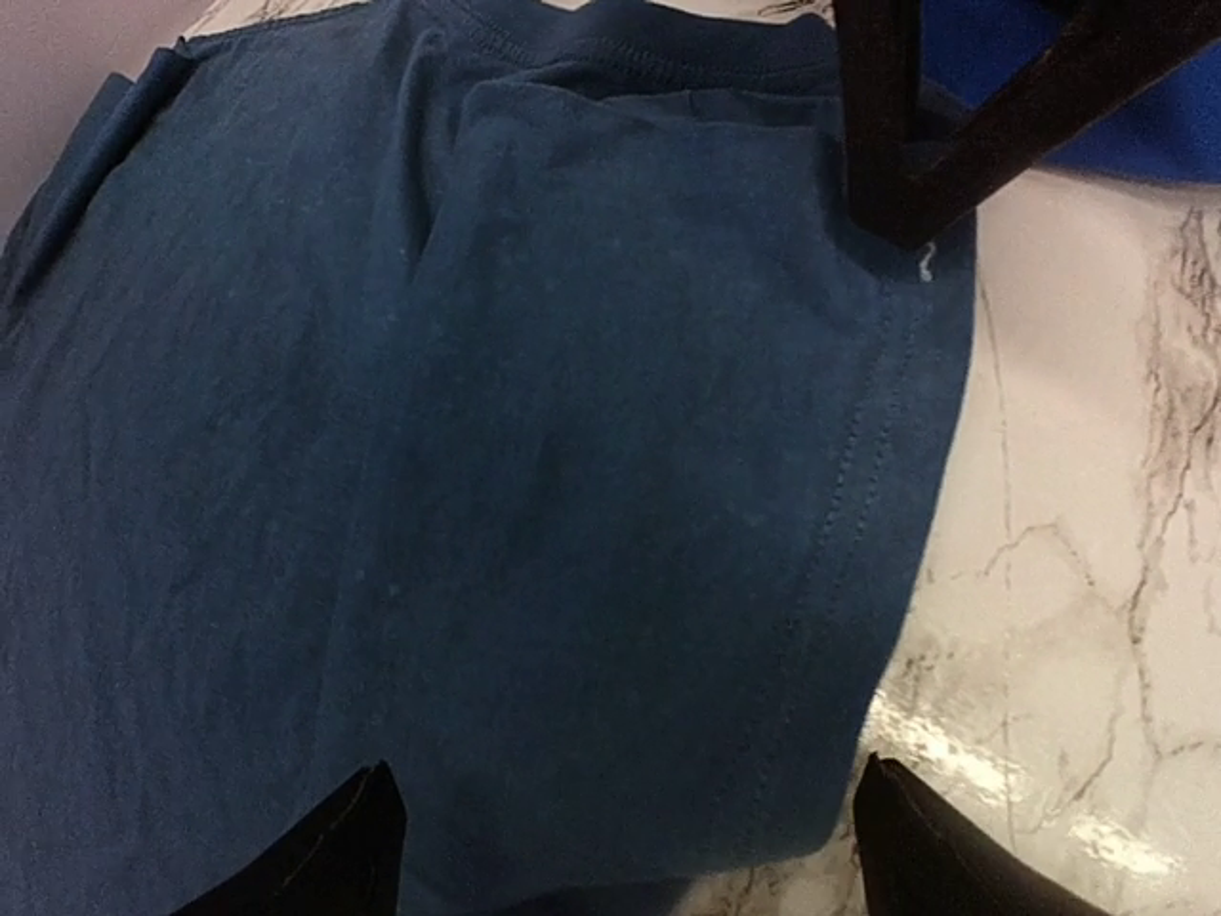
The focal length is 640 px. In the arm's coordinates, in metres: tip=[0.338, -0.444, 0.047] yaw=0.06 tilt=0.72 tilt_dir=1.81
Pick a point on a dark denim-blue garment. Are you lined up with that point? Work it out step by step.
Dark denim-blue garment: pixel (481, 411)
Spot straight below the gripper: (645, 781)
Gap right in the picture ≈ -0.034 m
Gap up in the picture ≈ 0.075 m
Picture right, in the arm's axes = (cos(yaw), sin(yaw)) = (cos(0.06), sin(0.06)) = (0.998, 0.060)
Picture up, in the arm's axes = (-sin(yaw), cos(yaw)) = (-0.060, 0.998)
Move = gap right × picture right + gap up × picture up = -0.034 × (0.998, 0.060) + 0.075 × (-0.060, 0.998) = (-0.038, 0.073) m
Target = tip + move = (0.338, -0.444) + (-0.038, 0.073) = (0.300, -0.371) m
Length of the move = √((-0.038)² + 0.073²) = 0.082 m
Lined up (within 0.02 m)? 0.082 ≥ 0.02, so no
